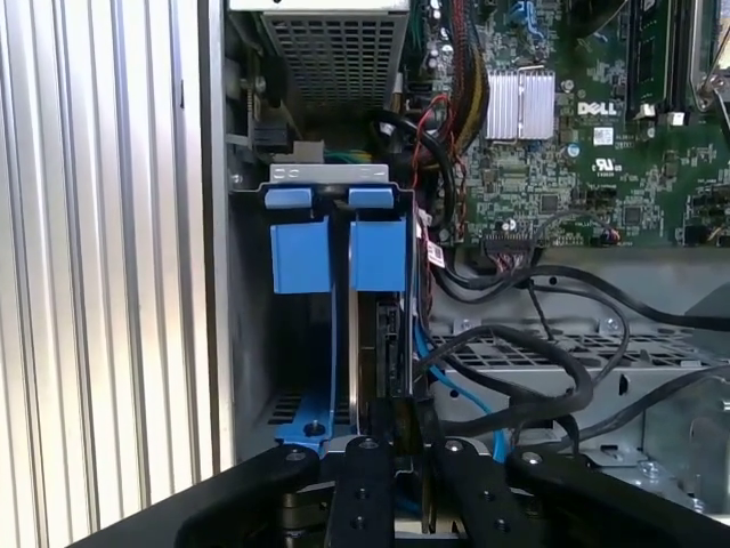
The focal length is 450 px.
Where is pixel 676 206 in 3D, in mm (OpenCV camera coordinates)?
(217, -51, 310)

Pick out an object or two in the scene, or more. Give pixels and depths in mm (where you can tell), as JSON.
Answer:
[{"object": "thin blue rail", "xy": [333, 341]}, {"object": "disk", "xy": [383, 341], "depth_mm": 179}]

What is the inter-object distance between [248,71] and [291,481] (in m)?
0.155

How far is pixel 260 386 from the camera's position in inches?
8.59

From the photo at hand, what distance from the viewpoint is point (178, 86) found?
318 mm

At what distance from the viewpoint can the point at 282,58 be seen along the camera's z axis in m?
0.193

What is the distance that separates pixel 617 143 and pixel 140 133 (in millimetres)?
331

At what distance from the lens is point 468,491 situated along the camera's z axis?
8.8 centimetres

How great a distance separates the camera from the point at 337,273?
7.23 inches

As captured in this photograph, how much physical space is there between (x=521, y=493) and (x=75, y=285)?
0.336 m

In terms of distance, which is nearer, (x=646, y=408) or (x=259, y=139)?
(x=259, y=139)

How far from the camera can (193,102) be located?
0.320m

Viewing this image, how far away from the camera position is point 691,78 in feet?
0.972

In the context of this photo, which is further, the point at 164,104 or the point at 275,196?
the point at 164,104

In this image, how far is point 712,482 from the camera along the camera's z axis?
18.5 centimetres

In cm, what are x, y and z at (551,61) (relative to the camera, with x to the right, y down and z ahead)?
(12.4, -14.5, 29.7)

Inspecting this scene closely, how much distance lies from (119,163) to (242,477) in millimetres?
297

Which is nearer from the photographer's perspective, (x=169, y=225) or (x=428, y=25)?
(x=428, y=25)
